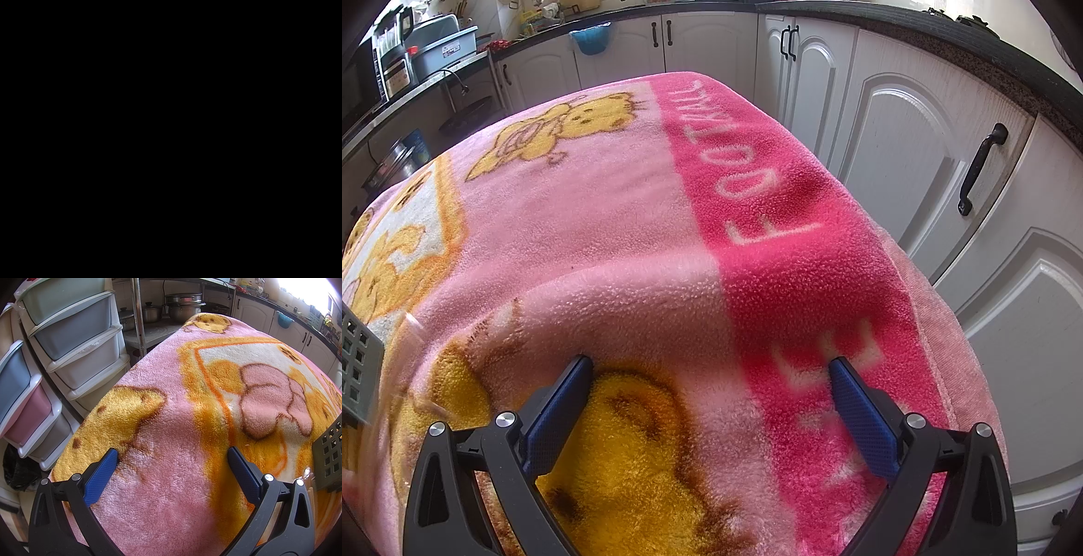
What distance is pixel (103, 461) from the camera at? about 0.08 m
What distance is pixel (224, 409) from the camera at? about 0.12 m
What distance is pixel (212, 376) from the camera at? about 0.16 m
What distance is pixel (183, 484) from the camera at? about 0.09 m
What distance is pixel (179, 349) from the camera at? about 0.20 m
